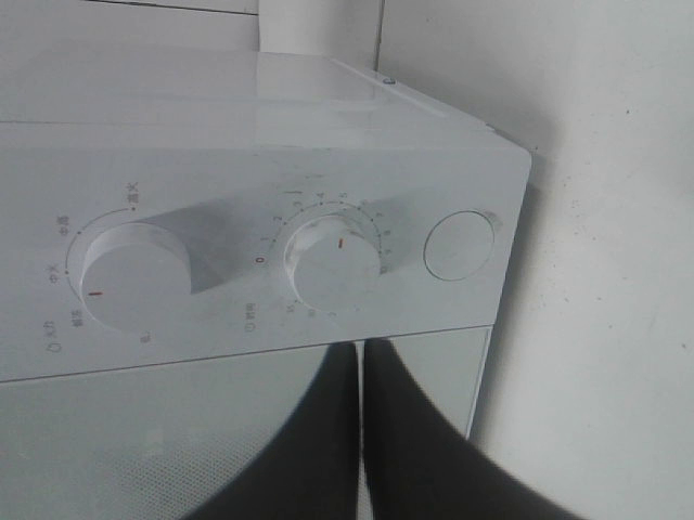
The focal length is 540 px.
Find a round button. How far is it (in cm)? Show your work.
Location: (459, 244)
Opposite edges: (431, 273), (486, 218)
Apparent size = √((486 - 431)² + (273 - 218)²) = 78 px
Actual size ≈ 3.4 cm
Distance from the camera = focal length · actual size / apparent size = 540 · 3.4 / 78 = 23.5 cm
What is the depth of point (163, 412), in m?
0.238
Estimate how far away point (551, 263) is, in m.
0.252
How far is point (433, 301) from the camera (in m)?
0.252
